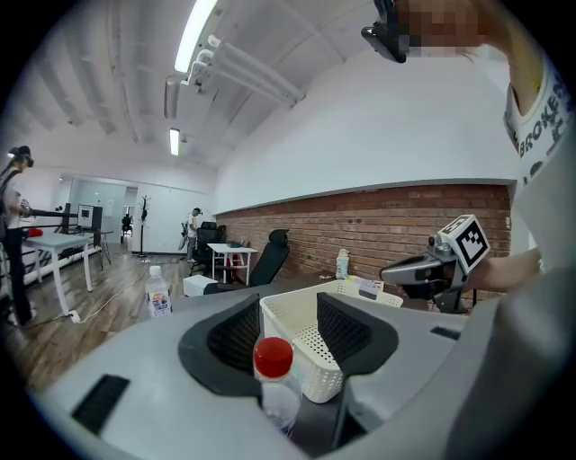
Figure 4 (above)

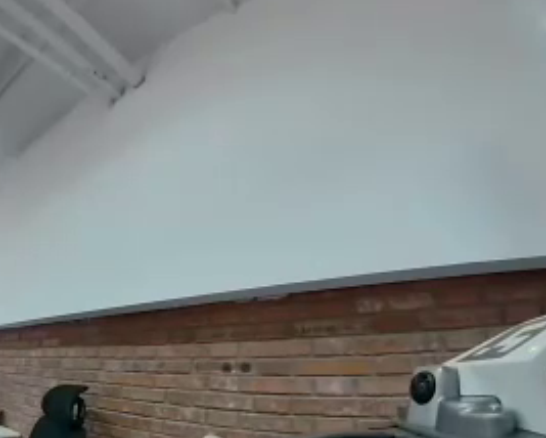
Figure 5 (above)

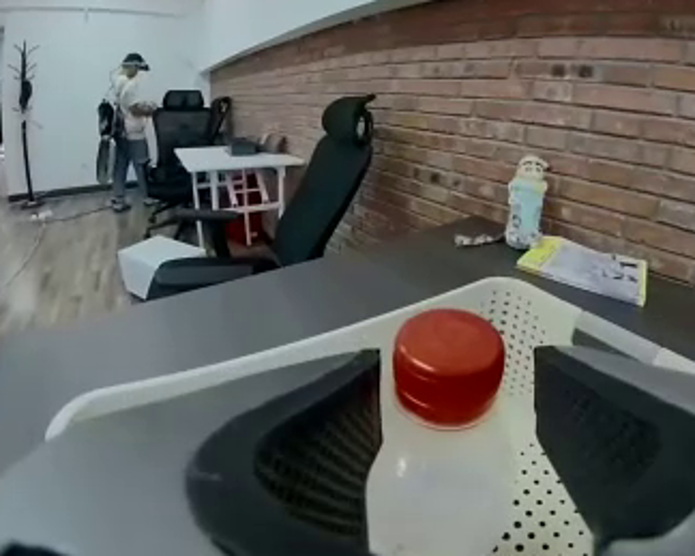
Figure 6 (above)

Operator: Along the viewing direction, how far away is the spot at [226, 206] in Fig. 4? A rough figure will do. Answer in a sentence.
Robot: Looking through the camera, the spot at [226, 206] in Fig. 4 is about 3.0 meters away.
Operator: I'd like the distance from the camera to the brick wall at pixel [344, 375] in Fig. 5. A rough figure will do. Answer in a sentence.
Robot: The camera is separated from the brick wall at pixel [344, 375] in Fig. 5 by 0.8 meters.
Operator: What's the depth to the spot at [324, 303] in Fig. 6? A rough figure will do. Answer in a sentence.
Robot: The picture puts the spot at [324, 303] in Fig. 6 at a depth of 0.5 meters.
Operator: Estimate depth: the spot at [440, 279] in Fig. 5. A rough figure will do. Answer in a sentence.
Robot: From where the picture was taken, the spot at [440, 279] in Fig. 5 is about 0.9 meters away.
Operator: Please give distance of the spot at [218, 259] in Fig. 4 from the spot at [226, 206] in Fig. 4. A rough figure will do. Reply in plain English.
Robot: Straight-line distance, the spot at [218, 259] in Fig. 4 to the spot at [226, 206] in Fig. 4: 1.3 meters.
